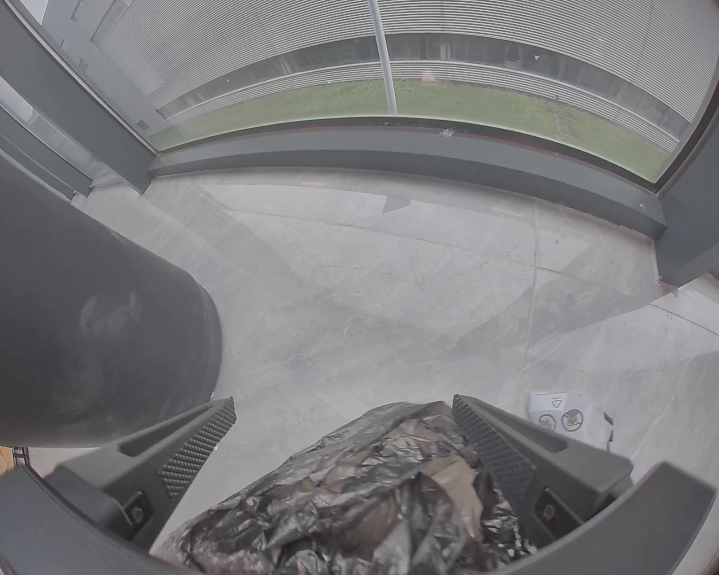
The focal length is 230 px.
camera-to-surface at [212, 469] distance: 27.4 cm
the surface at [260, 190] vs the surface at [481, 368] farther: the surface at [260, 190]
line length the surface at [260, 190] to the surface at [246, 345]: 32.8 cm
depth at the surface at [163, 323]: 23.0 cm
